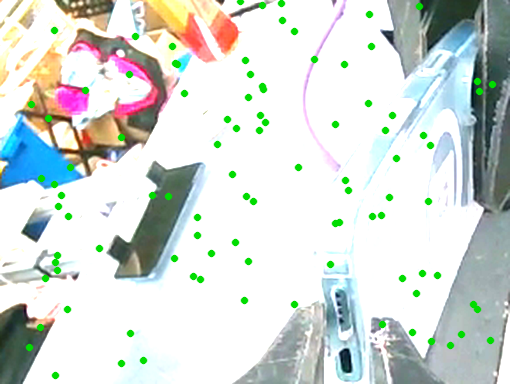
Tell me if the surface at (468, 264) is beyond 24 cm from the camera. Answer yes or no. yes
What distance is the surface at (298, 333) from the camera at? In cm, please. 12.6 cm
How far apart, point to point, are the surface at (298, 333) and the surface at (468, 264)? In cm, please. 42.1 cm
